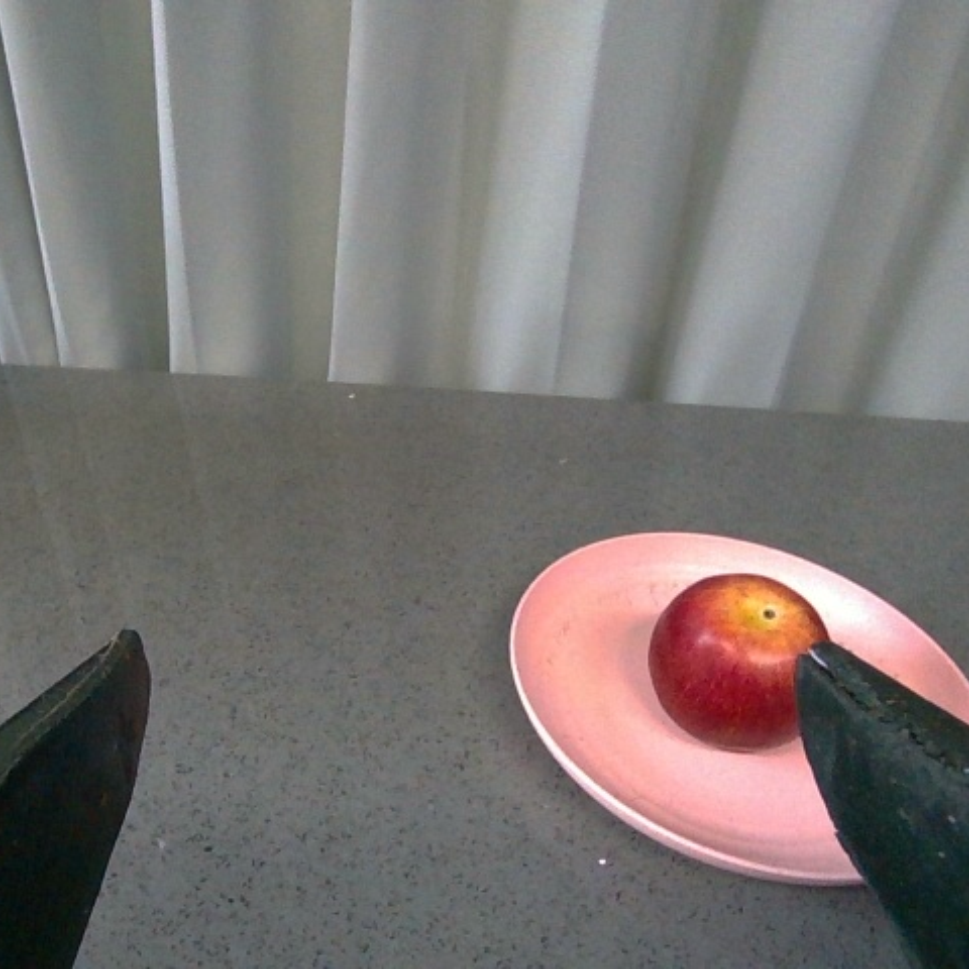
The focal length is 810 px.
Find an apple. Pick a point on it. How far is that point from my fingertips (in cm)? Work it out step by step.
Where the fingertips would meet: pixel (460, 666), depth ≈ 10.2 cm
Apple: pixel (729, 636), depth ≈ 35.3 cm
Ahead = object depth − fingertip depth = 35.3 − 10.2 = 25.1 cm
Right of the fingertips ≈ 14.1 cm
Down from the fingertips ≈ 4.0 cm
Straight-line distance = √(ahead² + right² + down²) = √(25.1² + 14.1² + 4.0²) = 29.1 cm
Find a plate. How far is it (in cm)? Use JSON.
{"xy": [578, 657], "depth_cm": 43.7}
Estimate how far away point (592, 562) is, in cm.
48.1
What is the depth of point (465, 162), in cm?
64.2
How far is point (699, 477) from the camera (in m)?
0.613
